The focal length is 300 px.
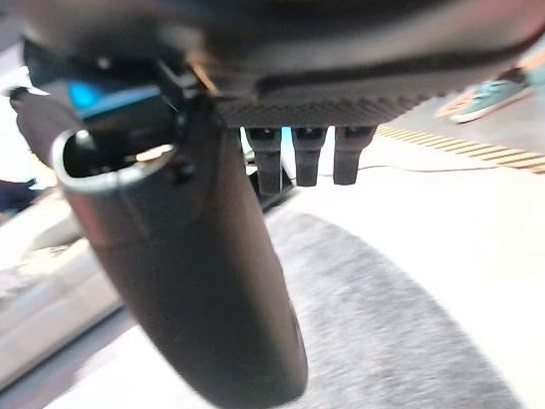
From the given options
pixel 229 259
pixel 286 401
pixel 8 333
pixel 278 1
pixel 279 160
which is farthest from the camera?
pixel 8 333

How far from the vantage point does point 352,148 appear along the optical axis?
0.129 metres

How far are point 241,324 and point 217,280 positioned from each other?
1.5 cm

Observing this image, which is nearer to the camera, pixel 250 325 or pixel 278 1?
pixel 278 1

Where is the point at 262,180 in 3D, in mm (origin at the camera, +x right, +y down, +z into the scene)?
(-5, -12, 145)

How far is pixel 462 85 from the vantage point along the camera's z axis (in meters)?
0.056

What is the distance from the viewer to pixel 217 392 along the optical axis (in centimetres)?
7.5

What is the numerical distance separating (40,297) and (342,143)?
114.7cm

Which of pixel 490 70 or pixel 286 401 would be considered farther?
pixel 286 401

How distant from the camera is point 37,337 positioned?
3.115ft

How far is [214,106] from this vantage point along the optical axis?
5.6cm

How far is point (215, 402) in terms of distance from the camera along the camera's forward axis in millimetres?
77

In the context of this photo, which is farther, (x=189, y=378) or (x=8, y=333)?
(x=8, y=333)

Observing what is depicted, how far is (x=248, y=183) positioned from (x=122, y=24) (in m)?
0.036

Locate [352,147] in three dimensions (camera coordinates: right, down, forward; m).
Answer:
(0.034, -0.025, 0.128)

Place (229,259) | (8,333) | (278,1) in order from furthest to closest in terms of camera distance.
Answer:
1. (8,333)
2. (229,259)
3. (278,1)

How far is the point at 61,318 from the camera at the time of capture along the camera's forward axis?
3.190 ft

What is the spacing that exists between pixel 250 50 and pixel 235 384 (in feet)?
0.245

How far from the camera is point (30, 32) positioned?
44 mm

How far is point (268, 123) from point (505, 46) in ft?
0.149

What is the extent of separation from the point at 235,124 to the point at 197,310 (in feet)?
0.134

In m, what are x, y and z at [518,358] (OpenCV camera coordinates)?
(0.297, 0.186, 0.351)

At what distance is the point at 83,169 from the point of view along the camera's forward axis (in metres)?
0.054
